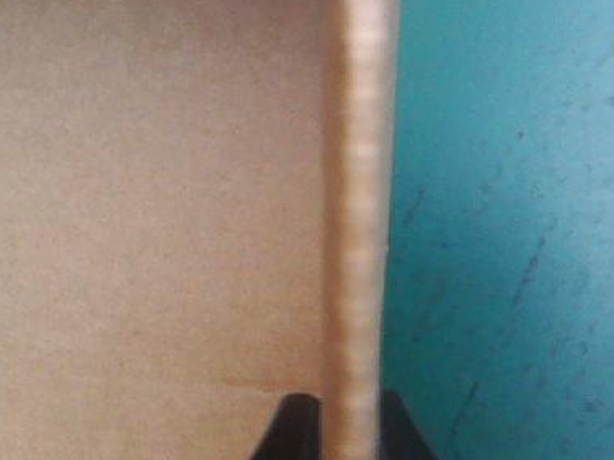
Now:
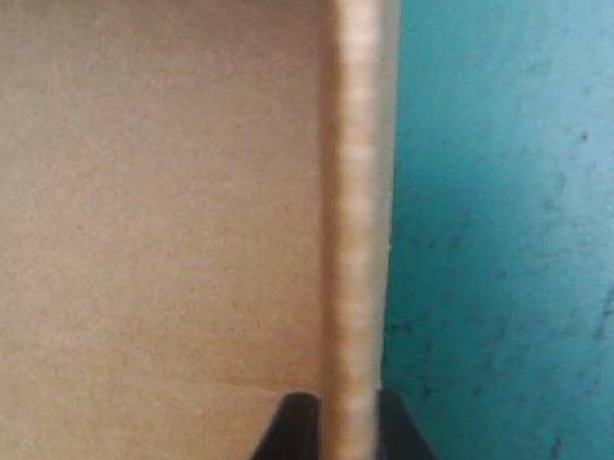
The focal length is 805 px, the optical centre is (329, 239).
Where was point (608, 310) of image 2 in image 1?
[527, 278]
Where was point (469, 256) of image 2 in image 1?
[418, 227]
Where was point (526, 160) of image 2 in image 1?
[472, 150]
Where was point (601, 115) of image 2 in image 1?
[536, 115]
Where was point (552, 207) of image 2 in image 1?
[489, 190]
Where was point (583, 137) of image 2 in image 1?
[520, 133]
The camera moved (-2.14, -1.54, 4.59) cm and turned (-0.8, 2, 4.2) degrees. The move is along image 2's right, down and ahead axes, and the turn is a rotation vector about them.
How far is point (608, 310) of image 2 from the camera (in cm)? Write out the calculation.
In image 1: (527, 278)
Lens distortion: small
Without the rotation = (527, 278) rotated by (0.8, -2, -4.2) degrees = (499, 253)
Shift in x = 499 - 608 = -109 px
Pixels from centre = 499 - 329 = 170 px
Depth = (focal length × move right - pixels from centre × move ahead) / shift = (805 × (-2.14) - 170 × 4.59) / (-109) = (-1722.7 - 780.3) / (-109) = -2503 / (-109) = 23.0 cm
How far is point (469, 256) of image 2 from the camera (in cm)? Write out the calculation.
In image 1: (418, 227)
Lens distortion: small
Without the rotation = (418, 227) rotated by (0.8, -2, -4.2) degrees = (388, 210)
Shift in x = 388 - 469 = -81 px
Pixels from centre = 388 - 329 = 59 px
Depth = (focal length × move right - pixels from centre × move ahead) / shift = (805 × (-2.14) - 59 × 4.59) / (-81) = (-1722.7 - 270.81) / (-81) = -1993.51 / (-81) = 24.6 cm
